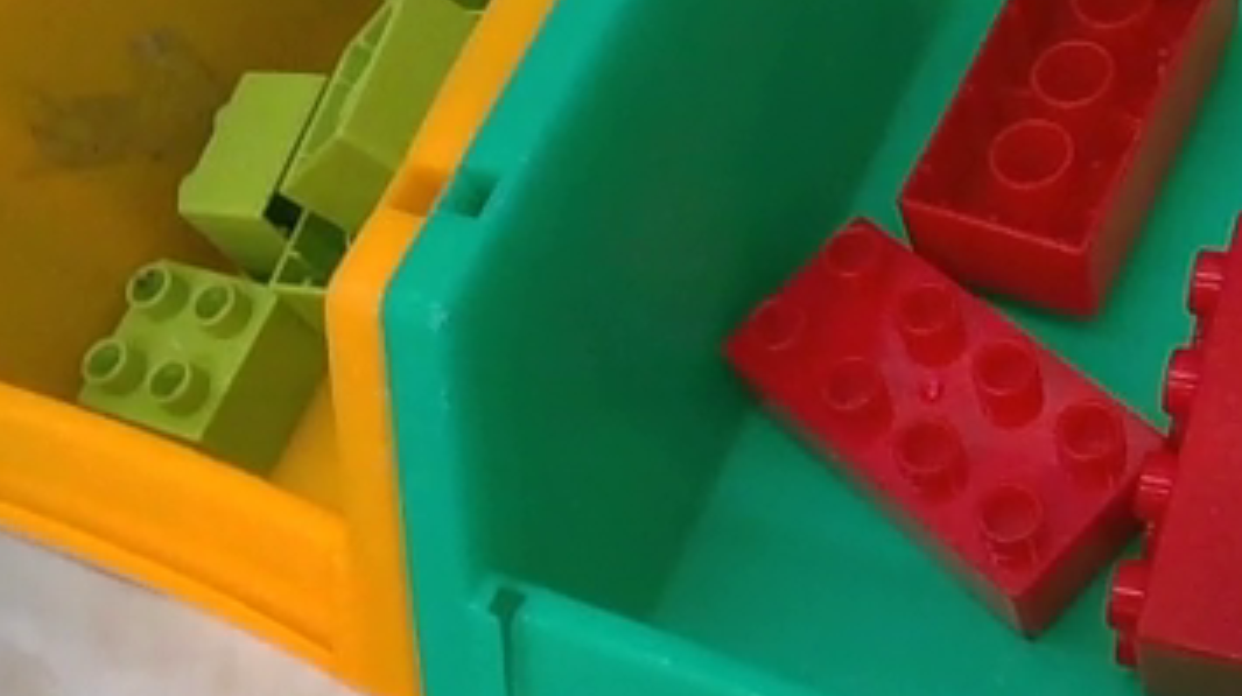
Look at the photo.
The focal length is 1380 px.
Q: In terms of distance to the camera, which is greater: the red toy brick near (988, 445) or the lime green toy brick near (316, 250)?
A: The lime green toy brick
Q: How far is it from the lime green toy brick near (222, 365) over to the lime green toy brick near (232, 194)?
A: 3.0 cm
